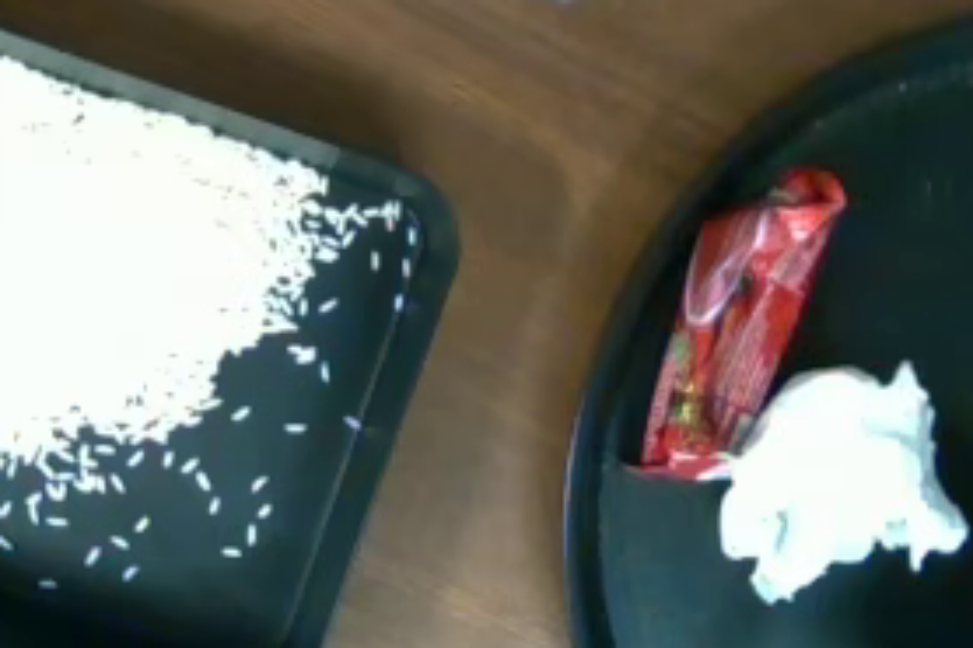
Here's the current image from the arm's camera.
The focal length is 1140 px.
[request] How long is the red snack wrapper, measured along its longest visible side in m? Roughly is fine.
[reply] Approx. 0.11 m
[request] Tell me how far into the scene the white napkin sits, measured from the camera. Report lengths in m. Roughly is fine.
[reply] Approx. 0.37 m
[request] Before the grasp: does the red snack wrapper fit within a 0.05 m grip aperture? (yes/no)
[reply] Yes
